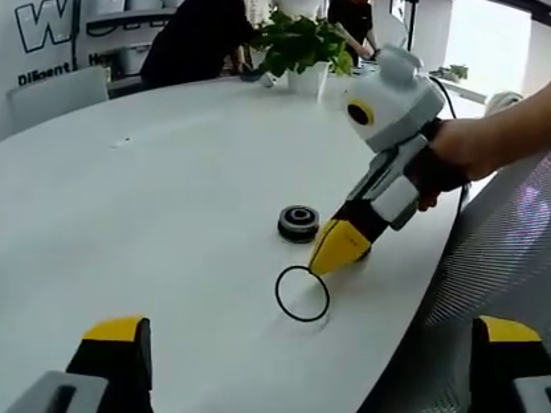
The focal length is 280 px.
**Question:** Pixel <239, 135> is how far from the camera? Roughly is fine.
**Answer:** 21in.

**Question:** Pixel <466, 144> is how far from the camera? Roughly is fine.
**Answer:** 8in.

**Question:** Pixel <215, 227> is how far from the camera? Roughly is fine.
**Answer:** 12in.

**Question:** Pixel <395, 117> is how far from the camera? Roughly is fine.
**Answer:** 7in.

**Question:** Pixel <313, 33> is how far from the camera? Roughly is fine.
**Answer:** 30in.

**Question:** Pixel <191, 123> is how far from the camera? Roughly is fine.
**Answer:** 24in.

